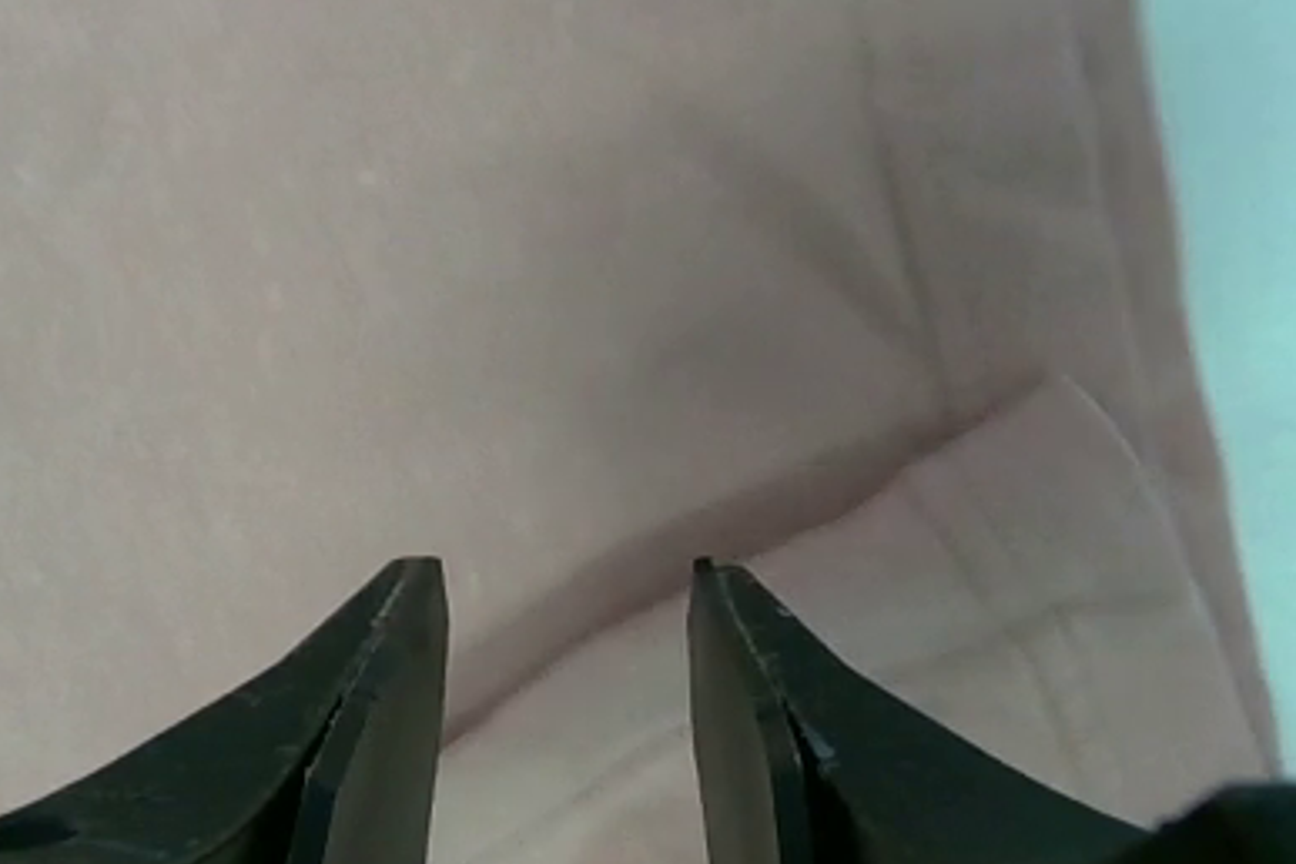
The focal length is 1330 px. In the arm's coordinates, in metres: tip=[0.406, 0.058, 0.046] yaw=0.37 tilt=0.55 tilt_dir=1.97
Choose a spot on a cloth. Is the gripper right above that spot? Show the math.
Cloth: pixel (510, 95)
Spot straight below the gripper: (573, 460)
Error right in the picture ≈ -0.008 m
Error up in the picture ≈ 0.051 m
Picture right, in the arm's axes = (cos(yaw), sin(yaw)) = (cos(0.37), sin(0.37)) = (0.932, 0.362)
Picture up, in the arm's axes = (-sin(yaw), cos(yaw)) = (-0.362, 0.932)
Move = error right * picture right + error up * picture up = -0.008 * (0.932, 0.362) + 0.051 * (-0.362, 0.932) = (-0.026, 0.045) m
New position = tip + move = (0.406, 0.058) + (-0.026, 0.045) = (0.380, 0.103) m
Distance to move = sqrt((-0.026)^2 + 0.045^2) = 0.052 m
Lined up (within 0.02 m)? 0.052 >= 0.02, so no
